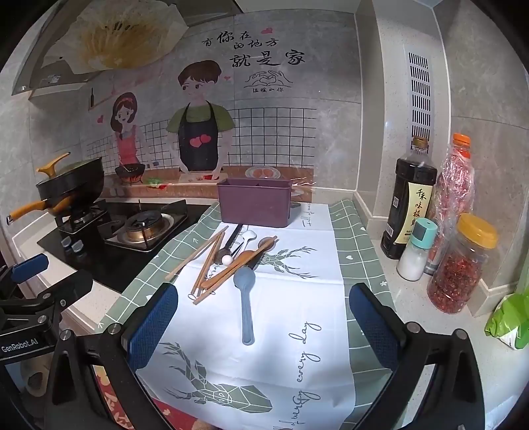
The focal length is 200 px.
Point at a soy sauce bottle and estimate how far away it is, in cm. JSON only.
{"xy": [416, 172], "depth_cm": 28.7}
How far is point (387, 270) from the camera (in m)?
0.350
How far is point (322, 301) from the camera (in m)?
0.295
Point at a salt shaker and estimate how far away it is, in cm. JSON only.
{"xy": [412, 263], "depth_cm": 30.2}
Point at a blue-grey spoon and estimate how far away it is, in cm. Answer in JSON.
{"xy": [245, 277], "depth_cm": 33.2}
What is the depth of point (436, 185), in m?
0.282
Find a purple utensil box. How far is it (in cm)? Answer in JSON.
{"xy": [250, 202], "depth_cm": 50.1}
